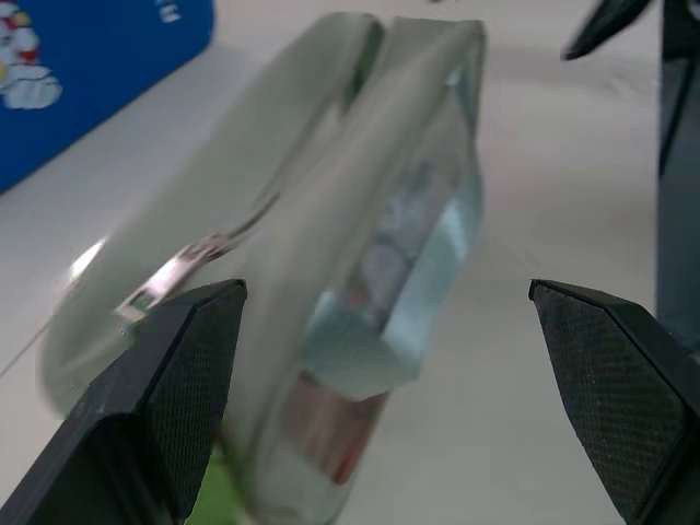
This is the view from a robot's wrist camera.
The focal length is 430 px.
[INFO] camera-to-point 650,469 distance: 63 millimeters
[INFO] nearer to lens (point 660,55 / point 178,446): point 178,446
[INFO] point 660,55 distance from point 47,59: 598 millimeters
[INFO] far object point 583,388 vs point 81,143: point 81,143
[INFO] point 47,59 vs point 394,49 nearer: point 394,49
